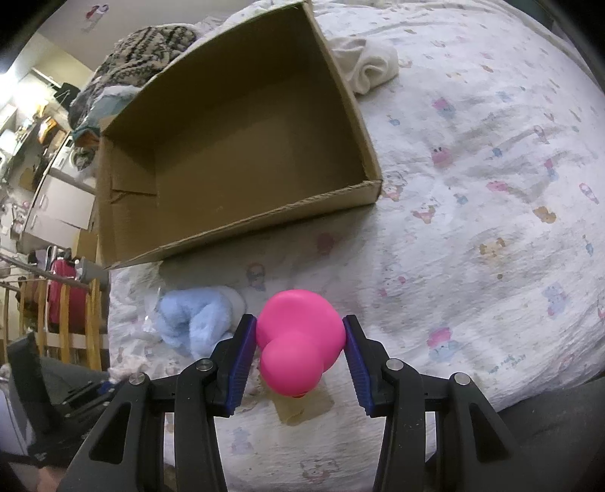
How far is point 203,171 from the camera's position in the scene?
25.2 cm

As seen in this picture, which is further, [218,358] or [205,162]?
[205,162]

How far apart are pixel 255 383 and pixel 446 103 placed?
0.34m

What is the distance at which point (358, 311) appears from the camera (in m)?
0.17

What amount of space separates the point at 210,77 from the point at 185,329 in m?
0.26

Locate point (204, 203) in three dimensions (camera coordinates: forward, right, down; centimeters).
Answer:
(25.3, -11.4, -7.1)

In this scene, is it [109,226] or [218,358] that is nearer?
[218,358]

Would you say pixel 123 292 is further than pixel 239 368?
Yes

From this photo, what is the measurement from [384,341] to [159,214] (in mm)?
316

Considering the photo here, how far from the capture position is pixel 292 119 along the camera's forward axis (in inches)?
8.45

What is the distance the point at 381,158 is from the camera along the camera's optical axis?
202mm

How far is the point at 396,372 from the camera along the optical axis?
0.07m

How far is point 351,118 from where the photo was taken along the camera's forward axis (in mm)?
134

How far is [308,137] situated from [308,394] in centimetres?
23.5

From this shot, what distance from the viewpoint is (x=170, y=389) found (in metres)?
0.06

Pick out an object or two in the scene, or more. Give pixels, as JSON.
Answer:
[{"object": "open corrugated cardboard box", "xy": [242, 227]}, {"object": "crinkled white quilt", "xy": [492, 159]}]

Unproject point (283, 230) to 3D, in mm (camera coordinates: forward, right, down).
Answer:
(216, -16, -30)

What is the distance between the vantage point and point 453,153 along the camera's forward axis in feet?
0.58
